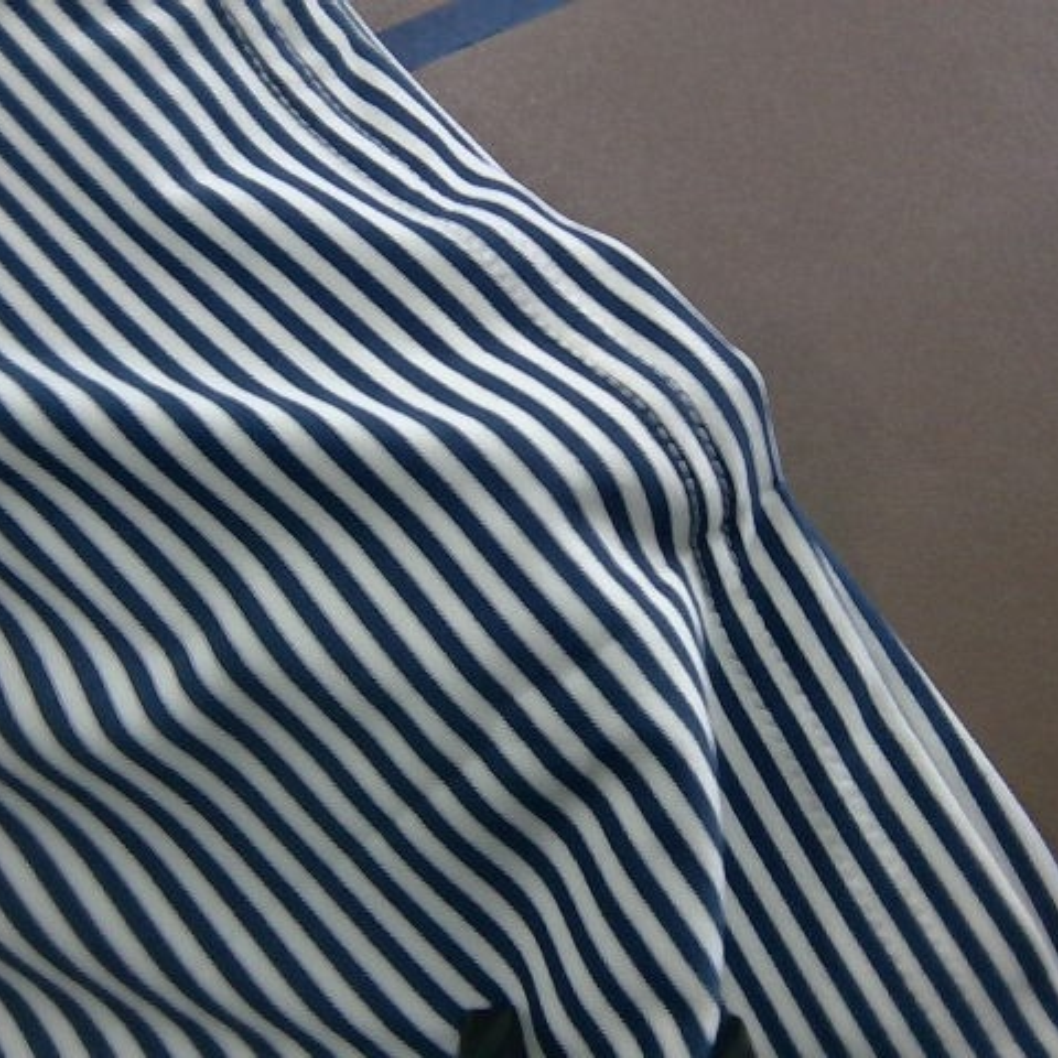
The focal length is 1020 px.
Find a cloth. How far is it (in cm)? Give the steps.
Pixel: (344, 651)
Edges: (492, 162), (492, 1008)
Span in the image = 1008 - 162 = 846 px
Real span: about 13.9 cm
Depth = focal length * real span / span in the image = 1020 * 13.9 / 846 = 16.8 cm
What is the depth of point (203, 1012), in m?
0.149
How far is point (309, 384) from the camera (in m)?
0.164
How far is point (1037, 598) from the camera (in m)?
0.167
